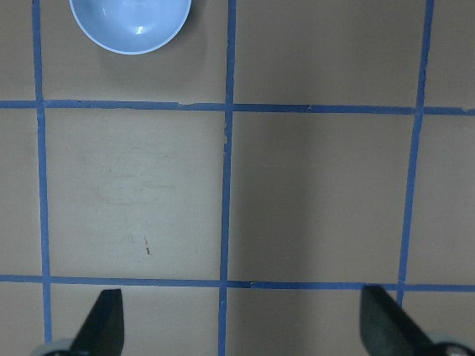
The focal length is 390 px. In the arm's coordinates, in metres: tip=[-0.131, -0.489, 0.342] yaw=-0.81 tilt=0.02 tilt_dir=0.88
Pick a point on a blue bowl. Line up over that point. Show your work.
Blue bowl: at (130, 0)
Where the gripper would land: (220, 174)
Error right in the image ≈ -0.108 m
Error up in the image ≈ 0.219 m
Image right, in the arm's axes = (cos(yaw), sin(yaw)) = (cos(-0.81), sin(-0.81)) = (0.689, -0.724)
Image up, in the arm's axes = (-sin(yaw), cos(yaw)) = (0.724, 0.689)
Move = error right · image right + error up · image up = -0.108 · (0.689, -0.724) + 0.219 · (0.724, 0.689) = (0.084, 0.229) m
Goal = tip + move = (-0.131, -0.489) + (0.084, 0.229) = (-0.047, -0.260) m
Length of the move = √(0.084² + 0.229²) = 0.244 m
Lined up already (within 0.02 m)? 0.244 ≥ 0.02, so no
